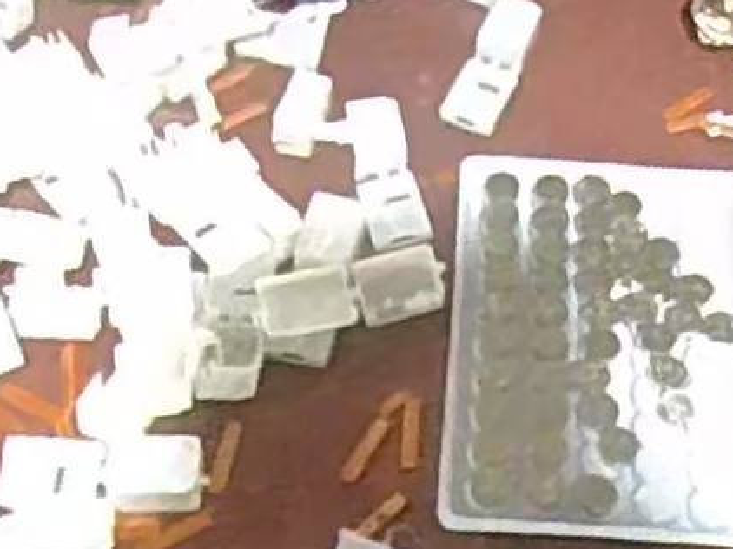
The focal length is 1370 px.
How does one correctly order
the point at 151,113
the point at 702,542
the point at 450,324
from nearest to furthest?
1. the point at 702,542
2. the point at 450,324
3. the point at 151,113

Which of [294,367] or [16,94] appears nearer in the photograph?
[294,367]

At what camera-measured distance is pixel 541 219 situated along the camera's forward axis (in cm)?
43.7

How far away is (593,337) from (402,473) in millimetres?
71

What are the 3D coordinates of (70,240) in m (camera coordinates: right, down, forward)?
(-0.090, -0.011, 0.432)

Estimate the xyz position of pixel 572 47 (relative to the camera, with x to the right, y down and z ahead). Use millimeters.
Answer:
(74, -82, 485)

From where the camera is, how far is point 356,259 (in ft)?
1.407

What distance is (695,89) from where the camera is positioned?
1.560 feet

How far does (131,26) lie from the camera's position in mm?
466

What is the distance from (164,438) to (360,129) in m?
0.123

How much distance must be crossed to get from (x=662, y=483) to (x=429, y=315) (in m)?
0.087

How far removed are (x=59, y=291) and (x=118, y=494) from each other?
69mm

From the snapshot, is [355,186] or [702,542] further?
[355,186]

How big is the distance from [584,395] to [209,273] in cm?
12.0

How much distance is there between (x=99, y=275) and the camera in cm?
42.7

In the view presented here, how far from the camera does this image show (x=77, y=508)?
38.9cm

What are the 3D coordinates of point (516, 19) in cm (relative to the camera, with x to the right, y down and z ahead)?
(5.4, -9.1, 48.5)

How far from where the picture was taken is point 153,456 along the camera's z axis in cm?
39.7

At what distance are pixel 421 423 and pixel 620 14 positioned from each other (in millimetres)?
182

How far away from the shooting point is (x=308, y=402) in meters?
0.409

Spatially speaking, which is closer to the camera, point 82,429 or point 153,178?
point 82,429

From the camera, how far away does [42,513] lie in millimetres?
387

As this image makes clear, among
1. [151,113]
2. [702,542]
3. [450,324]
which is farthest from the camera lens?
[151,113]
